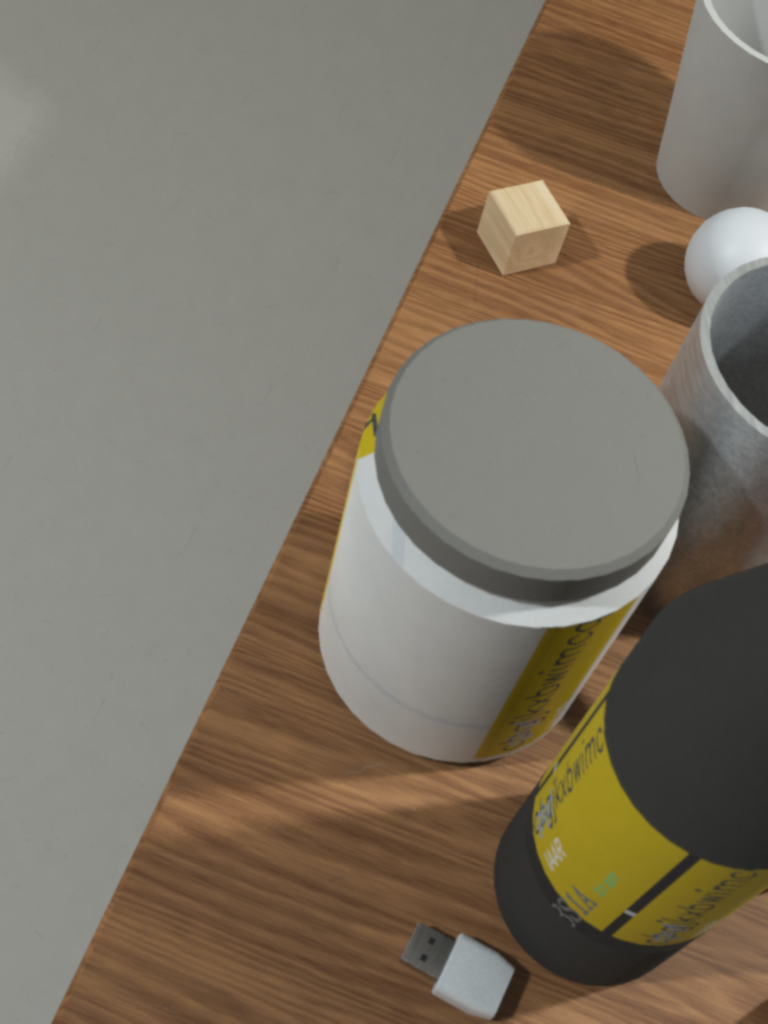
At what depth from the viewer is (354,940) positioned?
1.254 ft

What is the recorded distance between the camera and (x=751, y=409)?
1.531ft

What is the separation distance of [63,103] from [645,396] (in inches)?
47.77

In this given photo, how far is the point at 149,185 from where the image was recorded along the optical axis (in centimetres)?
137.3

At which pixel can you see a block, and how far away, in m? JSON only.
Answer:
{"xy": [522, 227], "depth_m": 0.509}

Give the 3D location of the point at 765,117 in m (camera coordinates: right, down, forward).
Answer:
(0.145, -0.150, 0.503)

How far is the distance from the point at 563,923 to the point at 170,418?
36.37 inches

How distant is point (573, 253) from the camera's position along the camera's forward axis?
540mm

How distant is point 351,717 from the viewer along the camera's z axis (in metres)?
0.418

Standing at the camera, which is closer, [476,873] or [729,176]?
[476,873]

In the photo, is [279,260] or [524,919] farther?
[279,260]

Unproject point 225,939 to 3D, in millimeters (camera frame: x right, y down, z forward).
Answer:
(-45, 122, 377)

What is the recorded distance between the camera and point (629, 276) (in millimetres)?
538

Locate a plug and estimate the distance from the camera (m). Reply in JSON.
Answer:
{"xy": [459, 970], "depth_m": 0.373}

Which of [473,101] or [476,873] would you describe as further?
[473,101]

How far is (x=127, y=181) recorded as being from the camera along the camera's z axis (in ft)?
4.499

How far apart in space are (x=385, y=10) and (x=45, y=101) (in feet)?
1.407

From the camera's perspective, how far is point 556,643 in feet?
1.120

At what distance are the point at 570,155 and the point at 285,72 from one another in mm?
1004
